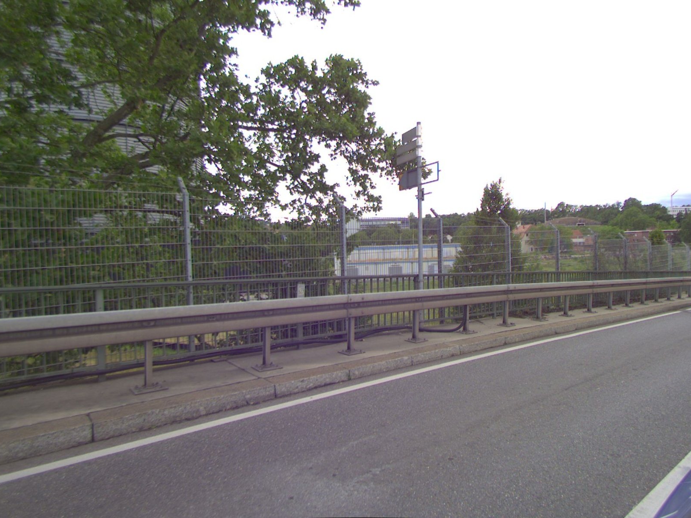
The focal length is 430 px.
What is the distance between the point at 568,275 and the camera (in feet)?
38.5

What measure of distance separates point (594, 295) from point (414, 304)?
6.83m

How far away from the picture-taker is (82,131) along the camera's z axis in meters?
7.38

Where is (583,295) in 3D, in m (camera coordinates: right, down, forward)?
(6.79, 1.02, 11.94)

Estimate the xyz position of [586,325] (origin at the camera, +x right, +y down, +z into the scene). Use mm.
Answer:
(5284, 1405, 9212)

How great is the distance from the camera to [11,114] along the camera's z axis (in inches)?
216

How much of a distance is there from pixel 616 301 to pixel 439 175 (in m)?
9.43

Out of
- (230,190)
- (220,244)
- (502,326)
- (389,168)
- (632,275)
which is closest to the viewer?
(220,244)

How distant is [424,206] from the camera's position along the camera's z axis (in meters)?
8.54

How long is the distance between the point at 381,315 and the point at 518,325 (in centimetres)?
281

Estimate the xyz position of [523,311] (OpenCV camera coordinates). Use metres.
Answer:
(4.12, 1.18, 9.76)

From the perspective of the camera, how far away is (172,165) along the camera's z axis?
762 cm

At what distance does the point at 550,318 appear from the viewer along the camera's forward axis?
365 inches

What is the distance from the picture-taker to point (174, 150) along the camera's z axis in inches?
291

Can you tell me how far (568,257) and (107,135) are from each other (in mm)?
11582

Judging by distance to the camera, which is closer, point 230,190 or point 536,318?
point 230,190

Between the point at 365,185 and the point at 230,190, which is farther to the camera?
the point at 365,185

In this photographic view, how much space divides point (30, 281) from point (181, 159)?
3715mm

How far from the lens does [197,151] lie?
25.1ft

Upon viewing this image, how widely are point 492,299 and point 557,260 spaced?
4.81 meters

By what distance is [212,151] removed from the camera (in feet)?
24.3

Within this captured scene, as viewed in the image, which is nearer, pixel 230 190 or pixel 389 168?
pixel 230 190

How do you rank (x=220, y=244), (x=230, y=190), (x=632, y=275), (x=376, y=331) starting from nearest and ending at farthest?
(x=220, y=244)
(x=230, y=190)
(x=632, y=275)
(x=376, y=331)
